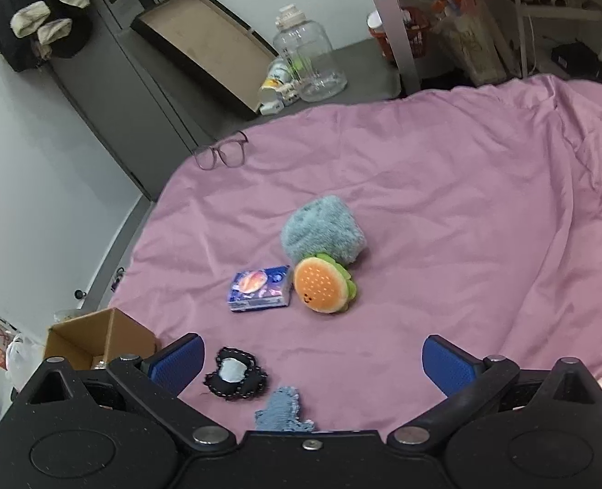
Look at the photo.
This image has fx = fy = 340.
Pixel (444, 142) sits 0.414 m from the camera.
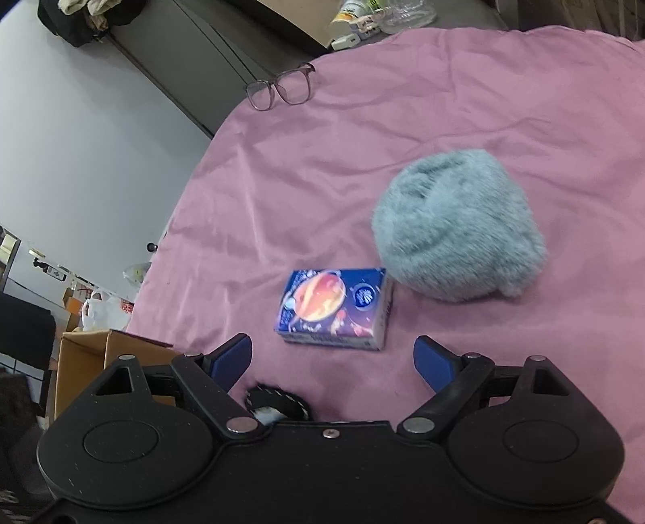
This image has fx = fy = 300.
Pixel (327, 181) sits 0.262 m from the camera.
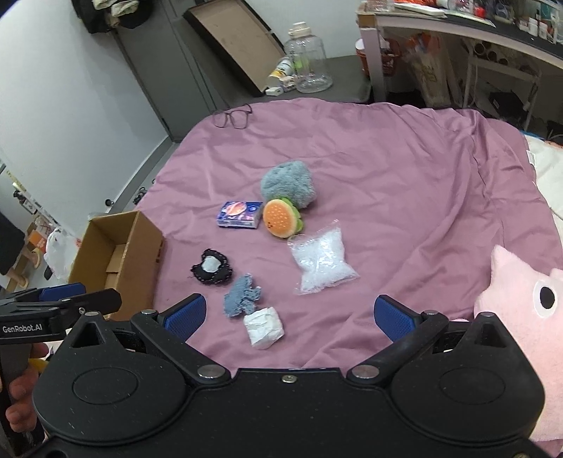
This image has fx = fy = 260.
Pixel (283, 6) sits 0.765 m from the camera.
